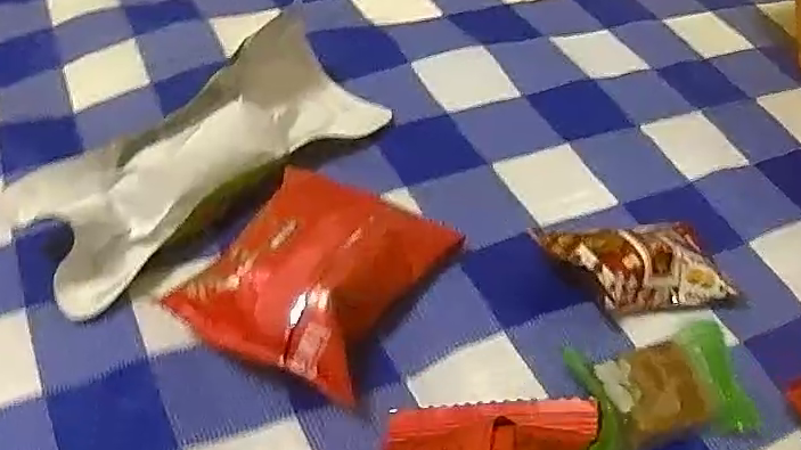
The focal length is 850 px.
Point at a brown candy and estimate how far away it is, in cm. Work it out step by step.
Location: (645, 270)
Edge pixels: (633, 228), (638, 312)
Size in pixels = sqrt((638 - 633)**2 + (312 - 228)**2) = 84 px
Actual size ~ 2.1 cm
Distance from the camera = focal length * actual size / size in pixels = 850 * 2.1 / 84 = 21.2 cm
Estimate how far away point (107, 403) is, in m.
0.184
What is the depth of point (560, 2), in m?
0.312
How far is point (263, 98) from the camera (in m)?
0.235
